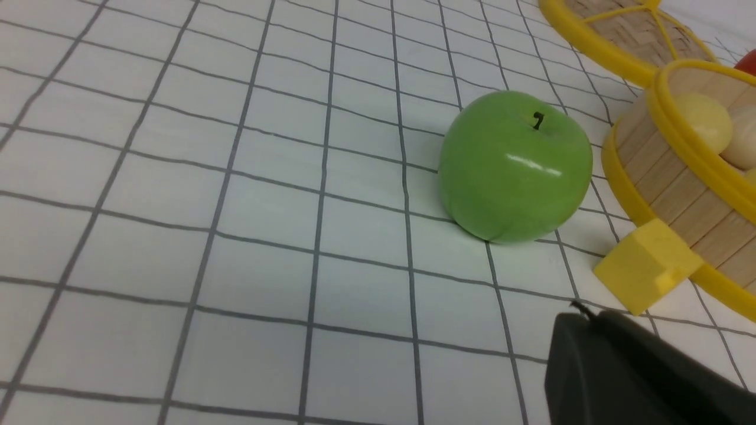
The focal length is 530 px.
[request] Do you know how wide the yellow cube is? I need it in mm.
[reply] approx. 48 millimetres
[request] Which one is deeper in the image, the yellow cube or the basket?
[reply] the basket
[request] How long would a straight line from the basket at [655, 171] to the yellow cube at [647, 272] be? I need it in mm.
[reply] approx. 93 millimetres
